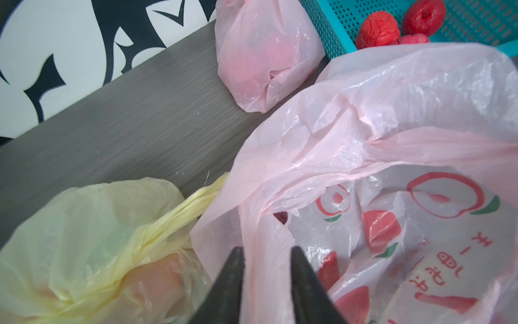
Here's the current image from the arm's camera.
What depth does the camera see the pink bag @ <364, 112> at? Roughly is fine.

Approximately 14 centimeters

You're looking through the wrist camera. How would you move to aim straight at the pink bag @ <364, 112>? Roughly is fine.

8 centimeters right, then 5 centimeters up

